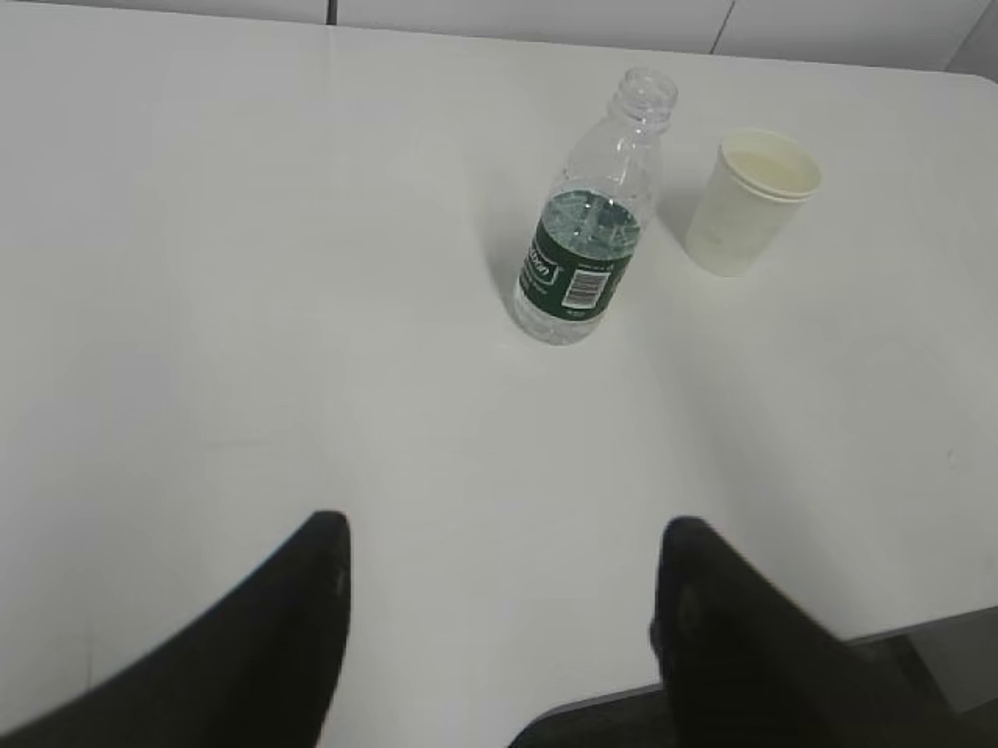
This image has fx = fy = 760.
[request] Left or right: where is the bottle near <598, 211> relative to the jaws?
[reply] right
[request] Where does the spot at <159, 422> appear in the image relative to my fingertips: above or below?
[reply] above
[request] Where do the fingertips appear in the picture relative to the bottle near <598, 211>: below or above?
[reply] below
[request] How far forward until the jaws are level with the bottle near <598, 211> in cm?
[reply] 31.5cm
